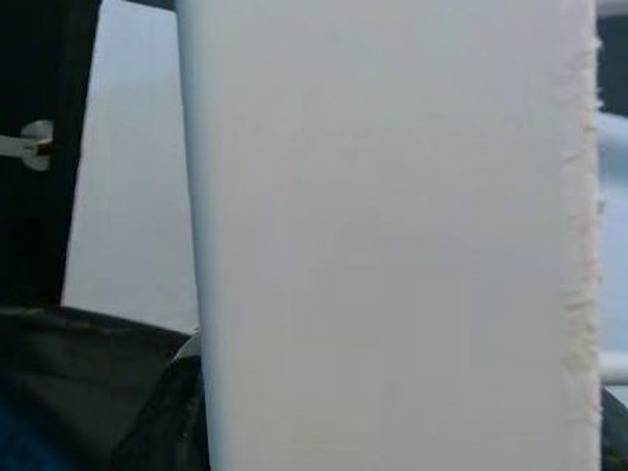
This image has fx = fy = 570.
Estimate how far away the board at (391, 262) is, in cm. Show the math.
Real size ≈ 4.1 cm
Edge pixels: (195, 264), (596, 260)
Apparent size = sqrt((596 - 195)^2 + (264 - 260)^2) = 401 px
Depth = focal length * real size / apparent size = 570 * 4.1 / 401 = 5.8 cm
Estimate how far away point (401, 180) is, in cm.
5.7
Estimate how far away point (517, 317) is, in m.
0.058
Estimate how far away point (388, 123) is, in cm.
5.7
